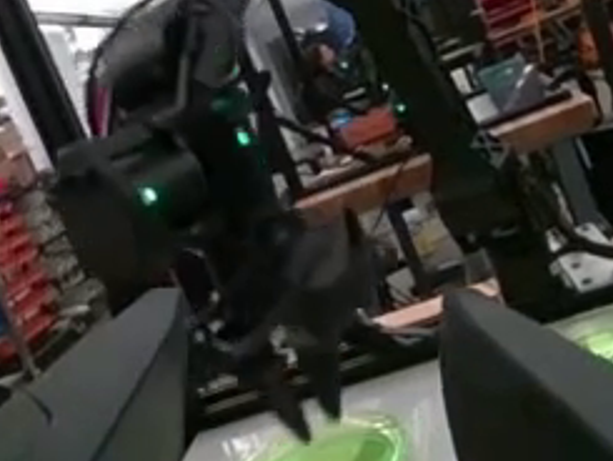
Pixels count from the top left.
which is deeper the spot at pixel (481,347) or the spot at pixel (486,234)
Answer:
The spot at pixel (486,234).
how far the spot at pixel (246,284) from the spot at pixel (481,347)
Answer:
14.4 inches.
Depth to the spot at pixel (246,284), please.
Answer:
17.8 inches.
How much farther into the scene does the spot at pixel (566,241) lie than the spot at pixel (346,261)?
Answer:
12.7 inches.
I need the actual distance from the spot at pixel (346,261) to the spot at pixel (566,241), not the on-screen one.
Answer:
15.3 inches.
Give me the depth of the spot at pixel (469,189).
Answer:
27.9 inches.
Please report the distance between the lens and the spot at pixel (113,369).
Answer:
3.1 inches.
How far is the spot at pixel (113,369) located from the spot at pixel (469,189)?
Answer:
25.6 inches.
